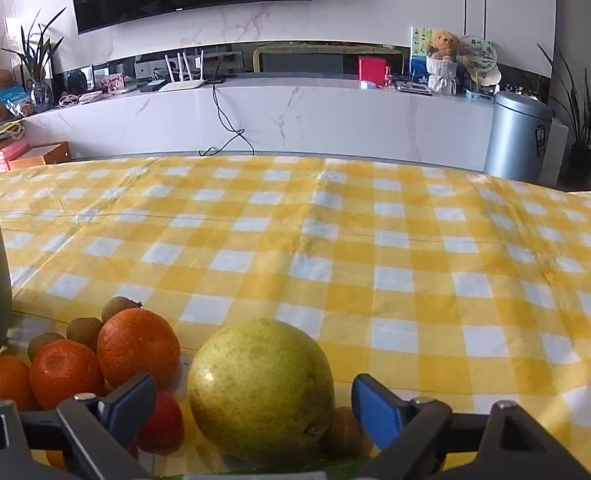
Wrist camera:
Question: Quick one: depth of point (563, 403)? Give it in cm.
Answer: That's 17.1 cm.

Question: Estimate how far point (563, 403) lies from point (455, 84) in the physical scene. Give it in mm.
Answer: It comes to 1698 mm.

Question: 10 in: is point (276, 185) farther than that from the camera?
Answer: yes

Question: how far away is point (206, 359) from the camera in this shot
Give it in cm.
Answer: That's 15.1 cm.

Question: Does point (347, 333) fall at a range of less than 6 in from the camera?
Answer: no

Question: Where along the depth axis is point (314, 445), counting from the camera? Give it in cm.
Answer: 14.3 cm or so.

